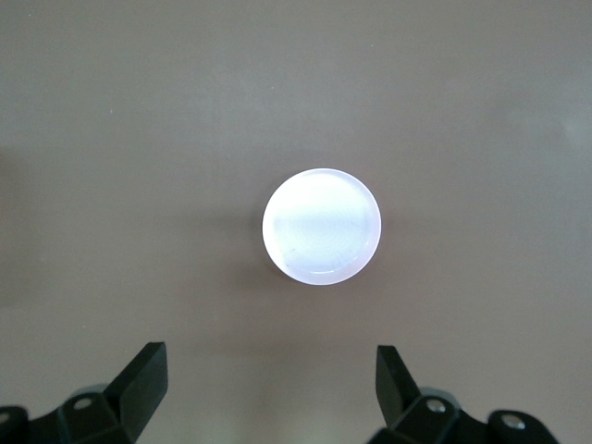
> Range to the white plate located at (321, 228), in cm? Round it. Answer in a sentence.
From the viewpoint of this photo, the white plate located at (321, 228) is 57 cm away.
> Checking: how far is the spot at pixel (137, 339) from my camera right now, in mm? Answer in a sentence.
The estimated depth of the spot at pixel (137, 339) from the camera is 596 mm.
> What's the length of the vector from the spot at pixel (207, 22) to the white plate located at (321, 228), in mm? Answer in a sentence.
The vector from the spot at pixel (207, 22) to the white plate located at (321, 228) has a length of 347 mm.
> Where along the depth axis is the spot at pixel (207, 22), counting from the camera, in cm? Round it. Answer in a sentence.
From the lens, the spot at pixel (207, 22) is about 51 cm away.
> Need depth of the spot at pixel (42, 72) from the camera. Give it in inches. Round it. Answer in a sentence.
The spot at pixel (42, 72) appears at a camera distance of 20 in.
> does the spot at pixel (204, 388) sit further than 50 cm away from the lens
Yes
